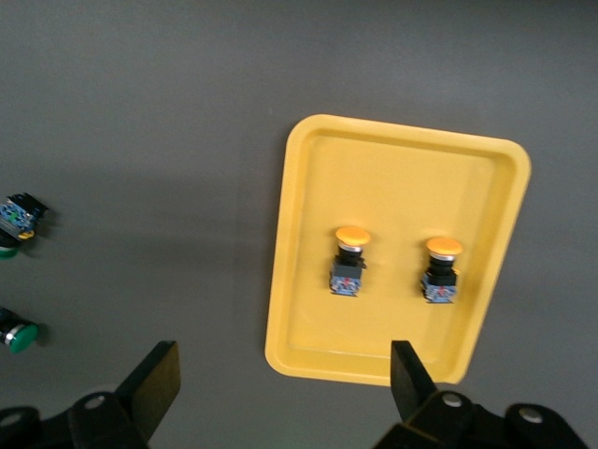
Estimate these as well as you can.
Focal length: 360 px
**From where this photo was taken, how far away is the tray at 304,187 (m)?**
About 0.426 m from the camera.

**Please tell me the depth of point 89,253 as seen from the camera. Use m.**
About 0.464 m.

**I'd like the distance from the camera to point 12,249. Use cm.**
About 43.9 cm from the camera.

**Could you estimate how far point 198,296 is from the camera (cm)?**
That's 48.0 cm.

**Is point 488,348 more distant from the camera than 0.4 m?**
Yep

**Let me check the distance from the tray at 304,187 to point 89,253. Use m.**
My estimate is 0.292 m.

